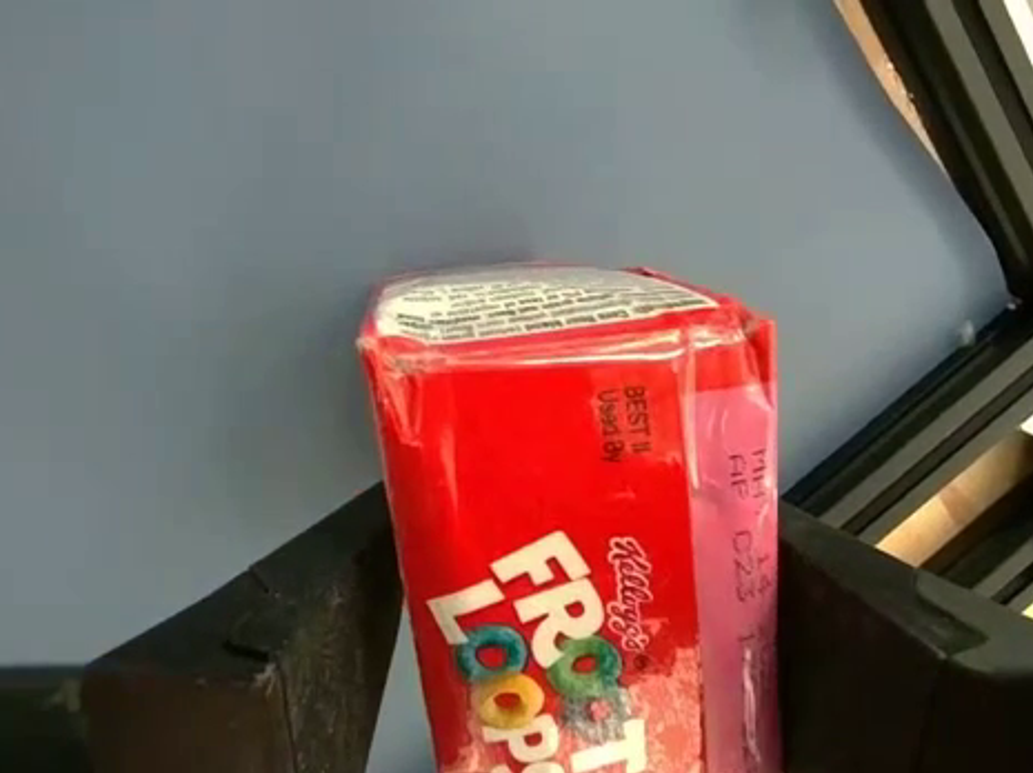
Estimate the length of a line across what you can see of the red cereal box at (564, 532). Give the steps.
Physical size ≈ 4.0 cm
Endpoints: (399, 535), (774, 529)
Size in the image = sqrt((774 - 399)^2 + (535 - 529)^2) = 375 px
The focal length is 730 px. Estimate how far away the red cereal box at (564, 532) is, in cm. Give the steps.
Distance from the camera = focal length * physical size / size in the image = 730 * 4.0 / 375 = 7.8 cm
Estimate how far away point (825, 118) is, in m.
0.202
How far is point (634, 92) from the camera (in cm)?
19.0
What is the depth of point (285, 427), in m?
0.189
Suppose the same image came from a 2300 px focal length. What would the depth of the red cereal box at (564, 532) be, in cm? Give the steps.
Distance from the camera = focal length * physical size / size in the image = 2300 * 4.0 / 375 = 24.5 cm
